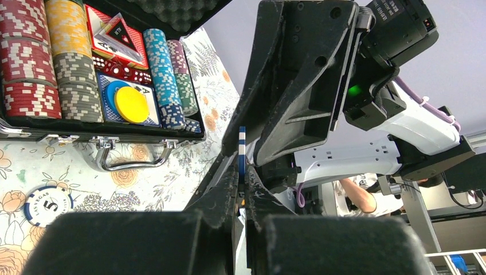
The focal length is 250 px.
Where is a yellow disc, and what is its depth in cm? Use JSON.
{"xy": [130, 101], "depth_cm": 32.0}
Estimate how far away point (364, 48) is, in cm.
23.7
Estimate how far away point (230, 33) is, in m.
0.70
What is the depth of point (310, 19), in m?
0.17
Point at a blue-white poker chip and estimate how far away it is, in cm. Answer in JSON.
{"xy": [49, 203], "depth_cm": 23.7}
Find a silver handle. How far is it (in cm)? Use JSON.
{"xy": [105, 145], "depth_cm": 27.8}
